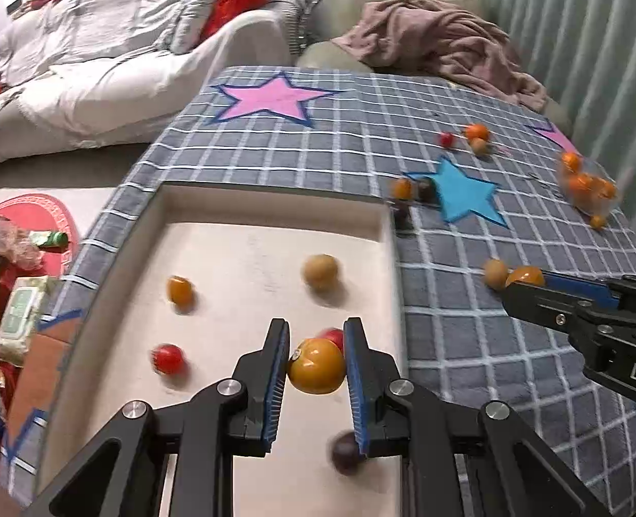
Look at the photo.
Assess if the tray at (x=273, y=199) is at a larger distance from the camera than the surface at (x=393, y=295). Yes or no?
yes
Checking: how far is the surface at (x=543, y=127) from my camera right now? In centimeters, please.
51.1 centimeters
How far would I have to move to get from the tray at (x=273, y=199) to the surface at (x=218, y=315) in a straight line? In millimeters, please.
111 millimeters
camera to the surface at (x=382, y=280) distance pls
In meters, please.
0.242 meters
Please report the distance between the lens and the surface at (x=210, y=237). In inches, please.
10.3 inches
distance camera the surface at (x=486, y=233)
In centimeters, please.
28.9 centimeters
